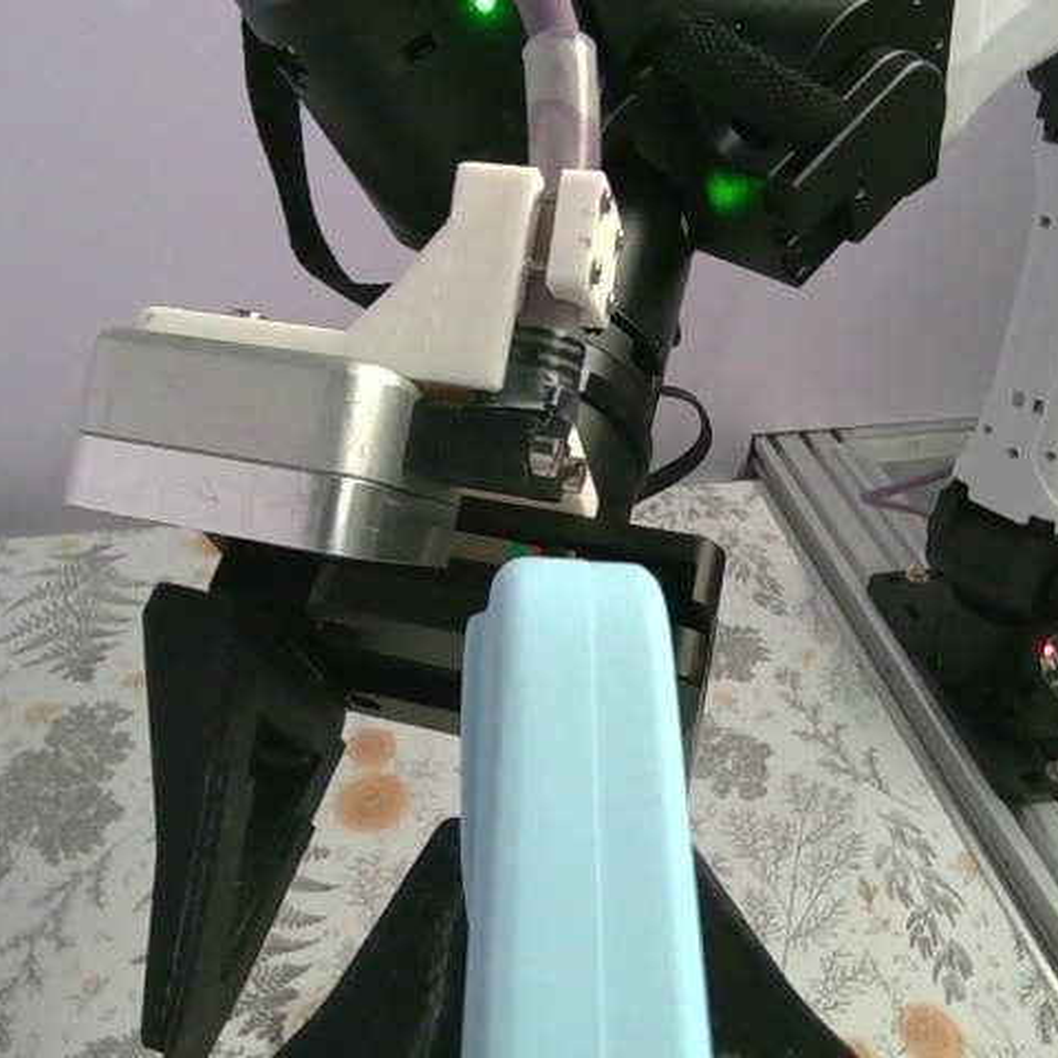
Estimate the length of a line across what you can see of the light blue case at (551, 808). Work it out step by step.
Actual span ≈ 1.7 cm
Edge pixels: (463, 809), (686, 807)
Apparent span = √((686 − 463)² + (809 − 807)²) = 223 px
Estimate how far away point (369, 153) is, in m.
0.180
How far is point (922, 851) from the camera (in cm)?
51.0
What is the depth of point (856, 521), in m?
0.755
